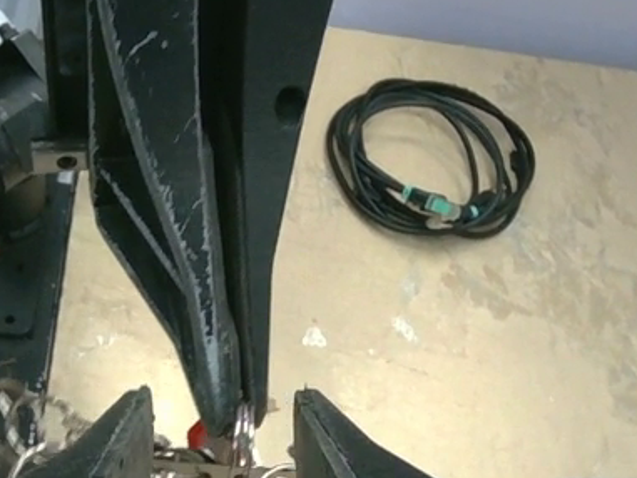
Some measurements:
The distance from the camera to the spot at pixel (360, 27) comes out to 755 mm.
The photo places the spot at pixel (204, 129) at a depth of 167 mm.
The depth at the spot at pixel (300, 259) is 553 mm.
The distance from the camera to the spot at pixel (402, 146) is 648 mm.
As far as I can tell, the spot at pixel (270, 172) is 171 mm from the camera.
